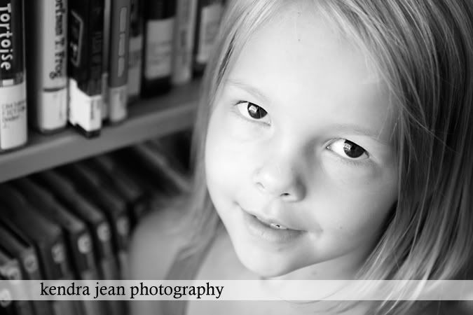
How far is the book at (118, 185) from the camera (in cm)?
65.9
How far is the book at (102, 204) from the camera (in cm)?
64.4
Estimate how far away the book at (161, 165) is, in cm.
69.2
